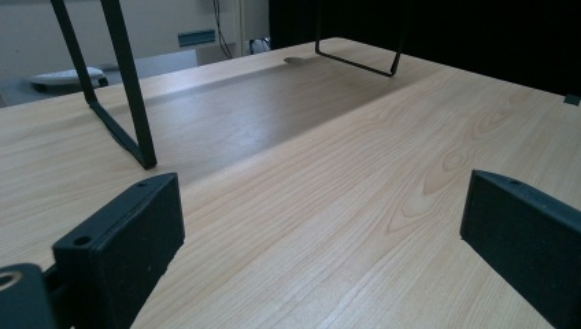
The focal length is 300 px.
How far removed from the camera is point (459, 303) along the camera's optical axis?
227 mm

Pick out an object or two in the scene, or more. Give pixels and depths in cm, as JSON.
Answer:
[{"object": "shelf leg", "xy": [130, 88], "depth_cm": 25.6}]

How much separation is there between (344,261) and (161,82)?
0.50 m

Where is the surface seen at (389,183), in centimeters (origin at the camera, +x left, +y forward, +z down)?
(-11.6, 34.8, 2.1)

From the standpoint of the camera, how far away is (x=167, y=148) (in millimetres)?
389

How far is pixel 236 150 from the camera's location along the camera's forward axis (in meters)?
0.39

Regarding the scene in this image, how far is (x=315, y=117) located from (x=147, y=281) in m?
0.43

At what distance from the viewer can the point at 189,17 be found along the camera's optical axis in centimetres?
163.4

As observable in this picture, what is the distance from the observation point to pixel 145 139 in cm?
31.8

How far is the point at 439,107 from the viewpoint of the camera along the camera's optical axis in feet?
1.75

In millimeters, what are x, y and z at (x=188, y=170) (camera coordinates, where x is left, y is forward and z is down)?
(121, 352, 6)

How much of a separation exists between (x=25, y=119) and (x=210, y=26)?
1502 millimetres

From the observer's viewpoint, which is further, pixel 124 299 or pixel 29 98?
pixel 29 98

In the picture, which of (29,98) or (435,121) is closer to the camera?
(435,121)

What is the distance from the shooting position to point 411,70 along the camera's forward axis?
710mm

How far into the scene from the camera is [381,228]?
0.946 ft

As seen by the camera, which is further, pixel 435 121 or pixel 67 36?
pixel 435 121

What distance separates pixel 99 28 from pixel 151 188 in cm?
169.4
